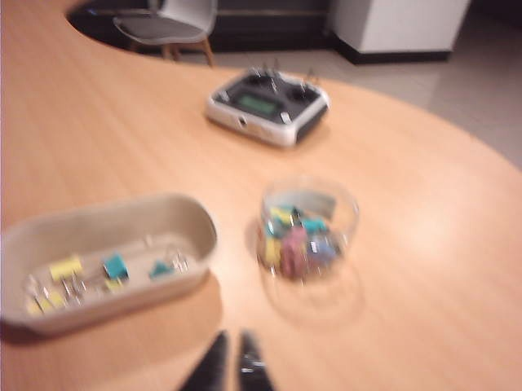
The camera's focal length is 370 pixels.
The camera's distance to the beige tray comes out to 38.2 cm.
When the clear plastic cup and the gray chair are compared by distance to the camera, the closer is the clear plastic cup.
